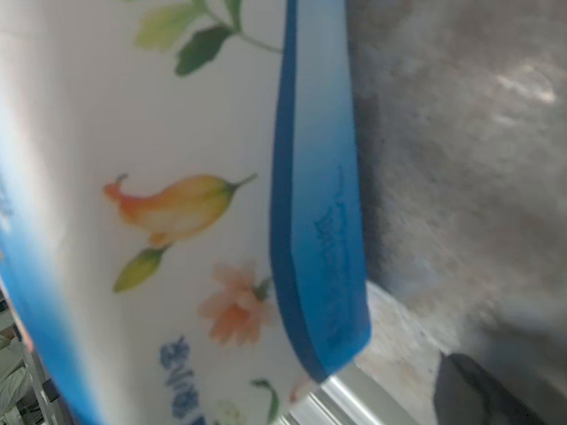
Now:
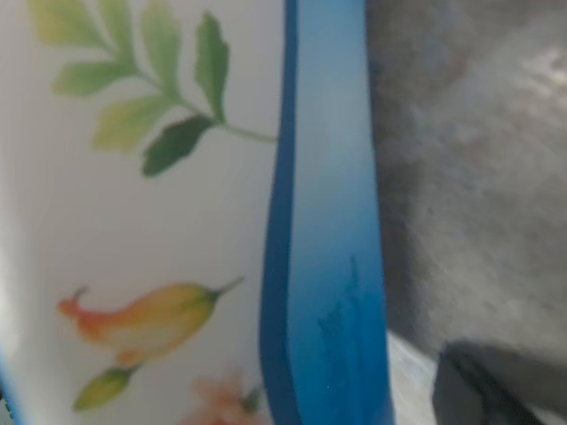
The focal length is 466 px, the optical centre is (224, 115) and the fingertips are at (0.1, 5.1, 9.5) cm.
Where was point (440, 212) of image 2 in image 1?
[390, 141]
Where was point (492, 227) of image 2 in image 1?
[433, 149]
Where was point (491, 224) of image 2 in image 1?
[432, 146]
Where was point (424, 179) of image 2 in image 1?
[377, 112]
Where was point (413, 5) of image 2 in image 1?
out of view
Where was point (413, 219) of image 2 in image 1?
[368, 151]
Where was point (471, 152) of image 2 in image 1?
[416, 82]
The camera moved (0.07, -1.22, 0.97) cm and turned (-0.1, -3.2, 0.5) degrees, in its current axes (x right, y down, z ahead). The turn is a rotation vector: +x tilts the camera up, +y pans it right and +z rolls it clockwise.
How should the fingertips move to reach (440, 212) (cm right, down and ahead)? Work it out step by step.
Match in image 1: (390, 141)
Lens distortion: small
Corrected for the turn = (390, 141) rotated by (0.1, 3.2, -0.5) degrees = (420, 139)
Shift in y = 139 − 212 = -73 px
Pixels from centre = 139 − 115 = 24 px
Depth = (focal length × move down − pixels from centre × move ahead) / shift = (466 × (-1.22) − 24 × 0.97) / (-73) = (-568.52 − 23.28) / (-73) = -591.8 / (-73) = 8.1 cm
Right of the camera = (x − centre x) × depth / focal length = (440 − 224) × 8.1 / 466 = 3.8 cm
Down from the camera = (y − centre y) × depth / focal length = (212 − 115) × 8.1 / 466 = 1.7 cm
From the fingertips = (right, down, depth) − fingertips = (3.8, 1.7, 8.1) − (0.1, 5.1, 9.5) = (3.7, -3.4, -1.4) cm
Would the fingertips close on that exact spot? no
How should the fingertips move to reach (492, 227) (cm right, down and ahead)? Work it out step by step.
Match in image 1: (433, 149)
Lens distortion: small
Corrected for the turn = (433, 149) rotated by (0.1, 3.2, -0.5) degrees = (465, 147)
Shift in y = 147 − 227 = -80 px
Pixels from centre = 147 − 115 = 32 px
Depth = (focal length × move down − pixels from centre × move ahead) / shift = (466 × (-1.22) − 32 × 0.97) / (-80) = (-568.52 − 31.04) / (-80) = -599.56 / (-80) = 7.5 cm
Right of the camera = (x − centre x) × depth / focal length = (492 − 224) × 7.5 / 466 = 4.3 cm
Down from the camera = (y − centre y) × depth / focal length = (227 − 115) × 7.5 / 466 = 1.8 cm
From the fingertips = (right, down, depth) − fingertips = (4.3, 1.8, 7.5) − (0.1, 5.1, 9.5) = (4.2, -3.3, -2.0) cm
Would the fingertips close on that exact spot? no
